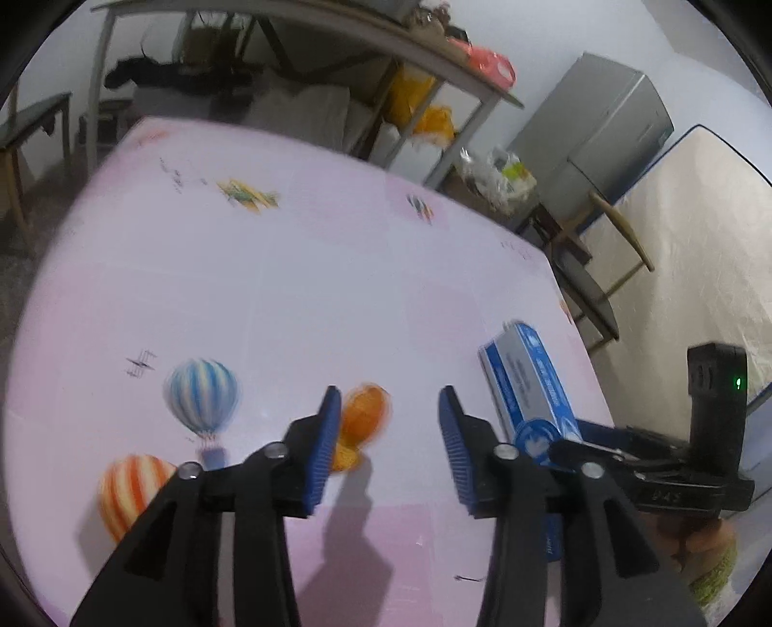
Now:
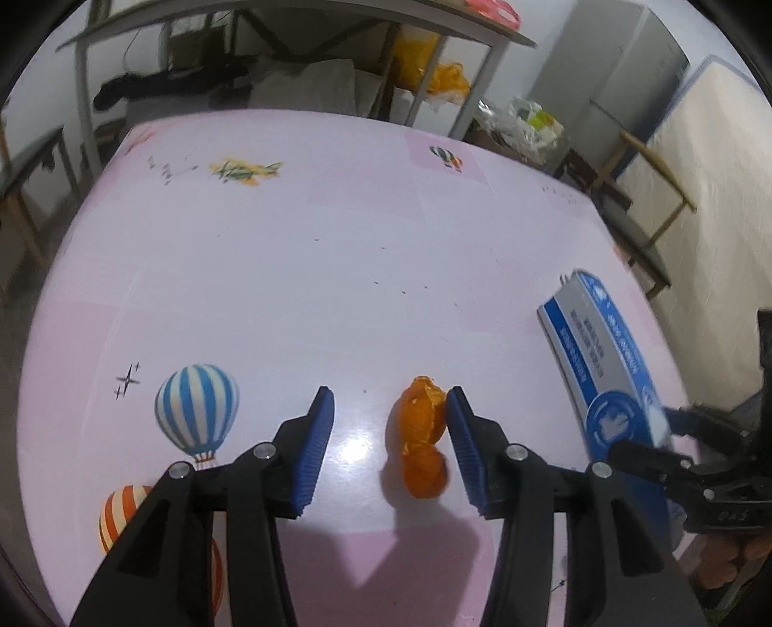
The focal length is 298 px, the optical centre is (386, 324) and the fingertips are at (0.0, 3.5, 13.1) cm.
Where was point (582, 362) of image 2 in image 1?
[512, 394]
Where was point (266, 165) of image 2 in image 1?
[266, 194]
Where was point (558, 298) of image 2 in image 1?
[497, 342]
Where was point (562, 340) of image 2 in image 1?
[497, 375]
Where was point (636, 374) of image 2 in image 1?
[557, 407]
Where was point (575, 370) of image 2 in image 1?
[506, 400]
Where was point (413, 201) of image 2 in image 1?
[386, 243]
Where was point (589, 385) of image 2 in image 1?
[517, 413]
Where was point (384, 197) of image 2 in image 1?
[363, 239]
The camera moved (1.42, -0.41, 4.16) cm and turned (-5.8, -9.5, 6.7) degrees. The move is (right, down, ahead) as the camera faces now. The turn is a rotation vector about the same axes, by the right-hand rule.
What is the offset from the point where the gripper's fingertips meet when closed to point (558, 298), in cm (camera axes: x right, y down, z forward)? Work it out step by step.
Match in image 1: (497, 342)
Lens distortion: too large to triangulate
Depth by eye ≈ 18.4 cm
Right of the camera ≈ 12.1 cm
Down from the camera ≈ -1.8 cm
From the fingertips = (right, down, depth) − fingertips = (12.1, -1.8, 18.4) − (0.0, 3.5, 13.1) = (12.1, -5.3, 5.3) cm
Between the fingers? no
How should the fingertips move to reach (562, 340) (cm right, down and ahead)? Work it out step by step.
Match in image 1: (497, 375)
Lens distortion: too large to triangulate
Depth by eye ≈ 18.0 cm
Right of the camera ≈ 12.2 cm
Down from the camera ≈ 1.1 cm
From the fingertips = (right, down, depth) − fingertips = (12.2, 1.1, 18.0) − (0.0, 3.5, 13.1) = (12.2, -2.4, 4.9) cm
Between the fingers? no
